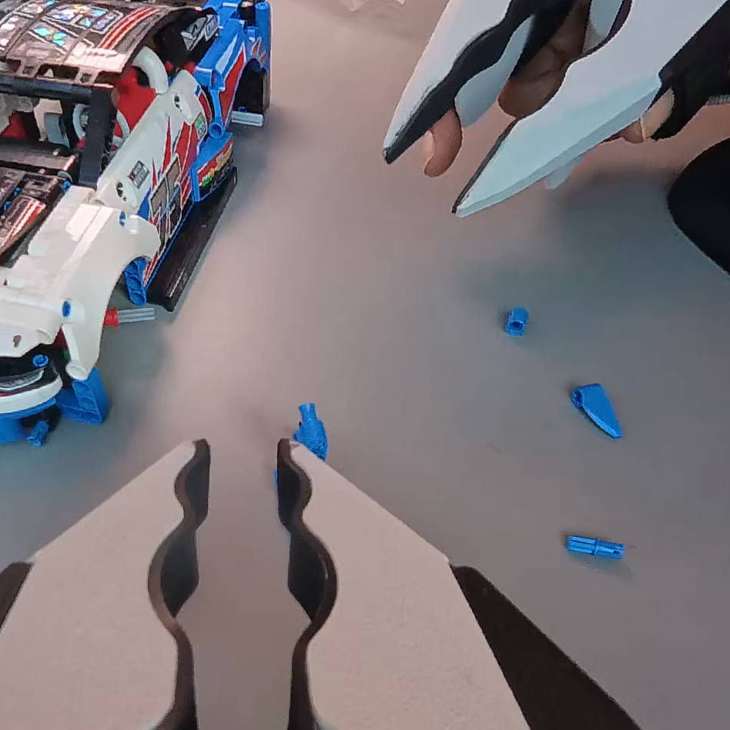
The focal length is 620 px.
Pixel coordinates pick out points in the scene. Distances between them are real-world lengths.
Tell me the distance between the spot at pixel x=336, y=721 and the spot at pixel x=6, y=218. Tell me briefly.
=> Close to 211mm.
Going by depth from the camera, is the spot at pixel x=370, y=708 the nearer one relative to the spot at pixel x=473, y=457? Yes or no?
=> yes
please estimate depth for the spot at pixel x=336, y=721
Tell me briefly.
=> About 65mm.
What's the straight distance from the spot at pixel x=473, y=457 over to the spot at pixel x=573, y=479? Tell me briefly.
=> Approximately 34mm.
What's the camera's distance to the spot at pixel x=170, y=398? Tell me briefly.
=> Roughly 231mm from the viewpoint.
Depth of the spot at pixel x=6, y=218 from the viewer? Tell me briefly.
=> Maybe 212mm.
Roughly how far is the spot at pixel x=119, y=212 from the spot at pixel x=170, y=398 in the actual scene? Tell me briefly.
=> Around 68mm.
